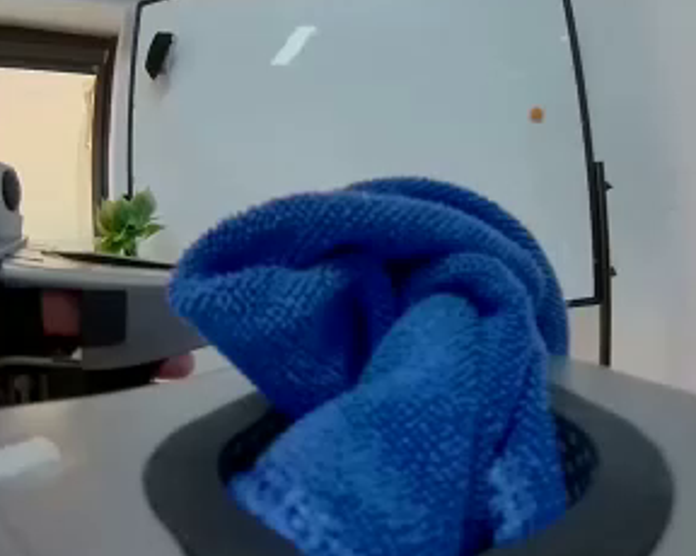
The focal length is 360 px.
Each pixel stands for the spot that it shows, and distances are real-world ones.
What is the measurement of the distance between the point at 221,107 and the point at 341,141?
1.097 feet

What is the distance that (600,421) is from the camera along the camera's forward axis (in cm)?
6.6

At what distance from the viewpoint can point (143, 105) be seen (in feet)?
2.955

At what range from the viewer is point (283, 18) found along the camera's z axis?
752 millimetres

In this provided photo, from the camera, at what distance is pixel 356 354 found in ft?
0.285

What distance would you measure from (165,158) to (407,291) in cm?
102.2

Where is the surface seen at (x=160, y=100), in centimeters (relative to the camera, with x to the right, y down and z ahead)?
(-53.0, -44.6, 88.4)

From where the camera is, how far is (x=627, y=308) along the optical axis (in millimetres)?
879

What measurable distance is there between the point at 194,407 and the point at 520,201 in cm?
80.0

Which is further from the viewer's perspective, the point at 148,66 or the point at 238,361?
the point at 148,66

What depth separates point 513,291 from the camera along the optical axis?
0.259ft

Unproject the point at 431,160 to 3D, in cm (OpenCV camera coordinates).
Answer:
(18.3, -25.5, 76.4)

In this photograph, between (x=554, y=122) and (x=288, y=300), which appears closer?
(x=288, y=300)

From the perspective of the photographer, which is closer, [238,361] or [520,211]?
[238,361]

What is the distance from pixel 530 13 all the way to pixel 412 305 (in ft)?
2.933

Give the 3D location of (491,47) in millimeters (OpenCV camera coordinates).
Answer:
(319, -508, 662)

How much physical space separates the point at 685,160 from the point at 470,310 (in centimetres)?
103.0

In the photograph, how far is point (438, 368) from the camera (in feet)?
0.237

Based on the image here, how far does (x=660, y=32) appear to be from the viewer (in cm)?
58.4

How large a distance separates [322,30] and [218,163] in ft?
1.380

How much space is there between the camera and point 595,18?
0.701m
